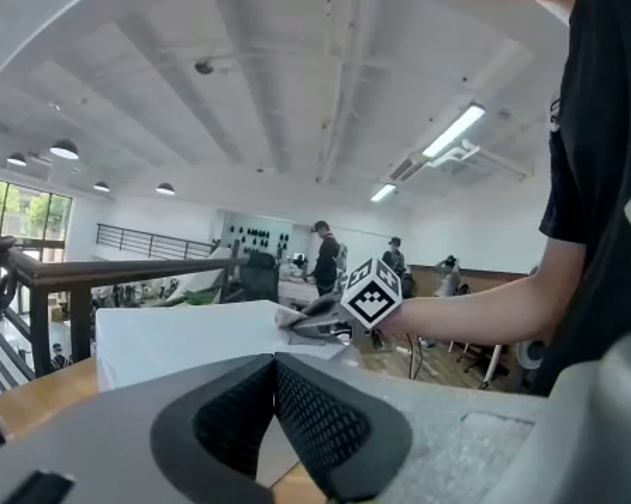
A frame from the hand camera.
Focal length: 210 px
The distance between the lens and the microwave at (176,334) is 267 mm.
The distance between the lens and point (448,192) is 4396 mm.
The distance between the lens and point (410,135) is 3435 mm.
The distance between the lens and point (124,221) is 4965 mm.
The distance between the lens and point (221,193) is 5267 mm.
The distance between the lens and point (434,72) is 1996 mm.
